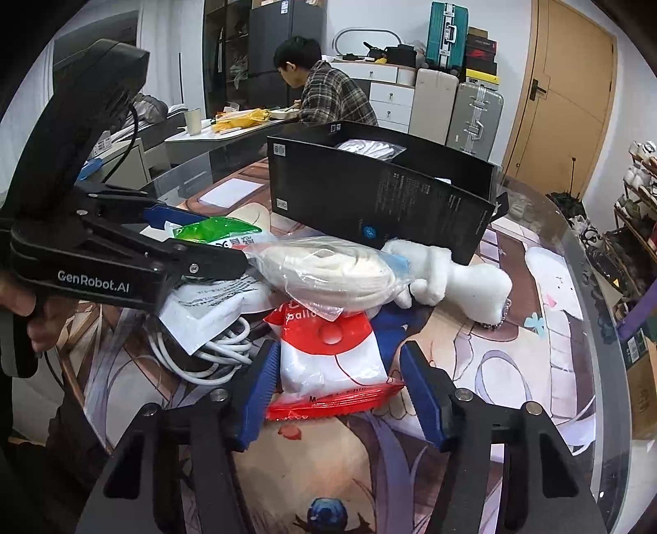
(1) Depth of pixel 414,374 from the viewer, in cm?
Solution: Around 9.4 cm.
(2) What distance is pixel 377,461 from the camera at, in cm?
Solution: Around 9.4 cm.
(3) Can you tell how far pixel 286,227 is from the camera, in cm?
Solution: Around 21.1 cm.
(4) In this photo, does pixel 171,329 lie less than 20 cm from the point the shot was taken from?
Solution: Yes.
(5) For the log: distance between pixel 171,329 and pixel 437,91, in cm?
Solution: Around 200.1 cm.
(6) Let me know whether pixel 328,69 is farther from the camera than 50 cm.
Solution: Yes.
